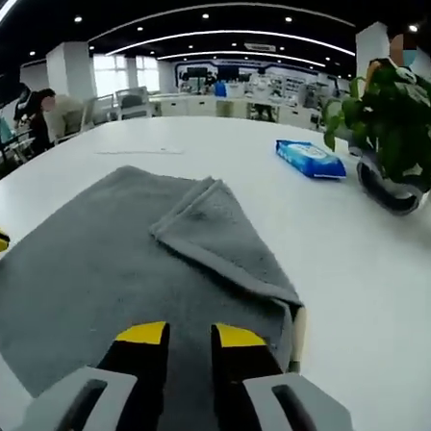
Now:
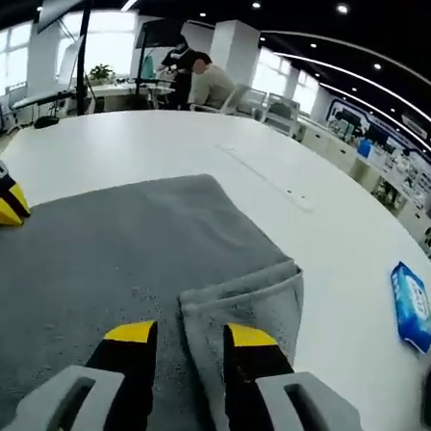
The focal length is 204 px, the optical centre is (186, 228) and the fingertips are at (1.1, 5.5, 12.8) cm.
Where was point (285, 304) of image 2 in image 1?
[220, 198]
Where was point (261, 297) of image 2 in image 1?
[200, 202]
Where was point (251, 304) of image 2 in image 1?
[197, 209]
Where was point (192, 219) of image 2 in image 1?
[132, 194]
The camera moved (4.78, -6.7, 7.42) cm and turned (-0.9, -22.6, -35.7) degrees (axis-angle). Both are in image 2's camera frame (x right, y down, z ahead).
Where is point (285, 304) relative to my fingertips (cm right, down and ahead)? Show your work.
Same point in image 1: (220, 198)
Lens distortion: too large to triangulate
Estimated depth ≈ 16.4 cm
Right of the camera ≈ 9.2 cm
Down from the camera ≈ 7.1 cm
Offset = (right, down, depth) - fingertips = (9.2, 7.1, 16.4) - (1.1, 5.5, 12.8) = (8.1, 1.6, 3.6) cm
Between the fingers? no
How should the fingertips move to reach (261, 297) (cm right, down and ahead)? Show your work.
Same point in image 1: (200, 202)
Lens distortion: too large to triangulate
Estimated depth ≈ 16.6 cm
Right of the camera ≈ 6.7 cm
Down from the camera ≈ 6.2 cm
Offset = (right, down, depth) - fingertips = (6.7, 6.2, 16.6) - (1.1, 5.5, 12.8) = (5.6, 0.7, 3.8) cm
Between the fingers? no
